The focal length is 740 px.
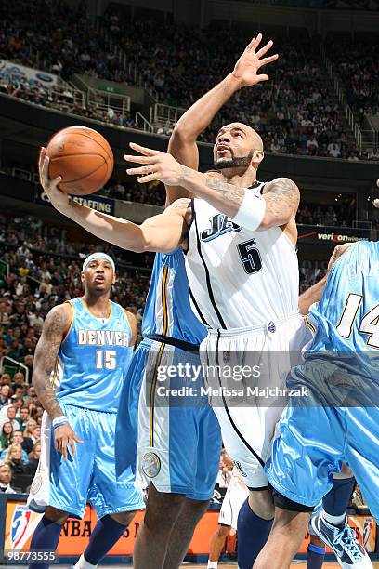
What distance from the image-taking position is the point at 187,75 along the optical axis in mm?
28719

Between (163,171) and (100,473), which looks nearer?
(163,171)

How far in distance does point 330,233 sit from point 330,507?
21758 mm

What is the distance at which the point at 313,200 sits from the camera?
1144 inches

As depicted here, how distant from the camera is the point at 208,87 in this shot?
93.3 ft

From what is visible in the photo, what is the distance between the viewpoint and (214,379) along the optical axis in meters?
3.60

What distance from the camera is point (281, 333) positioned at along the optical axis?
3.55m

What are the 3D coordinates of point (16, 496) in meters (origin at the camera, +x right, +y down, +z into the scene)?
(-1.89, 2.31, 8.00)

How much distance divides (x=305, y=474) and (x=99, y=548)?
92.2 inches

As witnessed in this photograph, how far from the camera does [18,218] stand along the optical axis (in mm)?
23453

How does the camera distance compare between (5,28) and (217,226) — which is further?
(5,28)

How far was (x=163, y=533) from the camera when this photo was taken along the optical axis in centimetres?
366

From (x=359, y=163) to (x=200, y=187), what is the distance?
23.5 m

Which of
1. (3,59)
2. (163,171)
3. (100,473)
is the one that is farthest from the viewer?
(3,59)

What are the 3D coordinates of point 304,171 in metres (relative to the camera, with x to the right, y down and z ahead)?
(3.98, -3.92, 25.53)

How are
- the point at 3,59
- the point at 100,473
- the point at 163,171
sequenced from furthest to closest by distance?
the point at 3,59
the point at 100,473
the point at 163,171

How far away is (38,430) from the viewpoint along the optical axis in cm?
1016

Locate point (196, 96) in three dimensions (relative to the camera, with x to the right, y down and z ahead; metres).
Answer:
(0.27, -7.16, 28.00)

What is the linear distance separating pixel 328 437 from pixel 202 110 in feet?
6.34

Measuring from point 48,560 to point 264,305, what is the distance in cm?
233

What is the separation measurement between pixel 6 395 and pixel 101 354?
6.22 m

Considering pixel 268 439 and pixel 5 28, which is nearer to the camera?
pixel 268 439

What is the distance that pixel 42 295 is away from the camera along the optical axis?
1800cm
